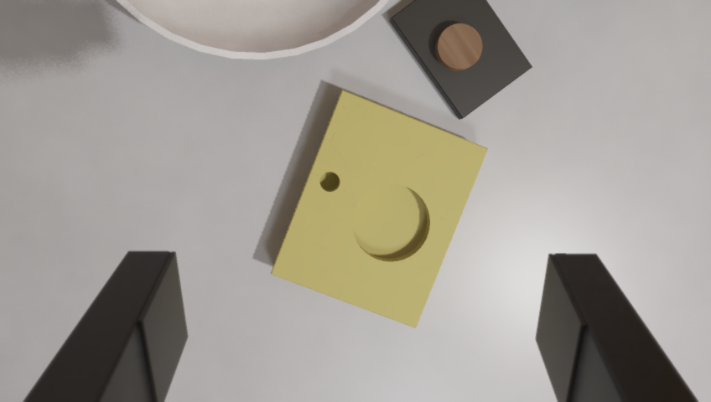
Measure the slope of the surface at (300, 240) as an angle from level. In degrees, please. 0°.
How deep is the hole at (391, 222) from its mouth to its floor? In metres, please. 0.009 metres.
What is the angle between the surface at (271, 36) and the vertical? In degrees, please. 39°.
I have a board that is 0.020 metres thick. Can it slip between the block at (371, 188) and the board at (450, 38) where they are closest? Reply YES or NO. NO.
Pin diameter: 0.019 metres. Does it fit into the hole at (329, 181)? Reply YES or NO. NO.
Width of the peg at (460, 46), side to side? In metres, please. 0.022 metres.
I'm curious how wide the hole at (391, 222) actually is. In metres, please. 0.038 metres.
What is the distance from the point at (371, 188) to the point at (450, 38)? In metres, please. 0.082 metres.
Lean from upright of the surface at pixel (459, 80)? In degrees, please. 90°.
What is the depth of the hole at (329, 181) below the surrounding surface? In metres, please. 0.014 metres.
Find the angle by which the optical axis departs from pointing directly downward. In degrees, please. 6°.
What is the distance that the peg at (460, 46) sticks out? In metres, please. 0.008 metres.
